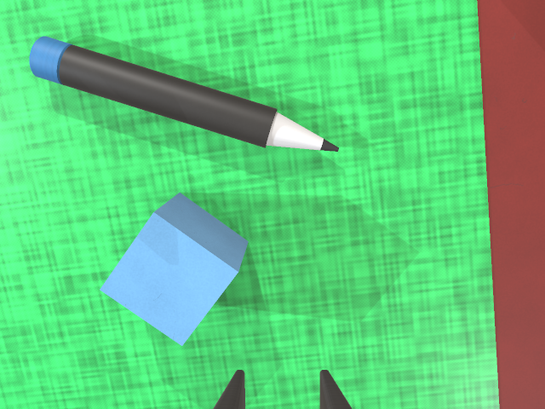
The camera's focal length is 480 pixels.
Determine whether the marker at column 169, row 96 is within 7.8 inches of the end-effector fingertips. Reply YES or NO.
YES
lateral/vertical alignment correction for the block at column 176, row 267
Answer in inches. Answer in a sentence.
Shift 1.5 inches left and 1.0 inches up.
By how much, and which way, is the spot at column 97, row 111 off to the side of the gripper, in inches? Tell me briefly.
Should be 3.2 inches left.
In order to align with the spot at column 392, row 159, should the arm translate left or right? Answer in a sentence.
I'd say right.
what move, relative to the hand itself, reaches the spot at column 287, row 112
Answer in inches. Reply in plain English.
0.1 inches right, 3.2 inches up and 3.0 inches forward in the hand's frame.
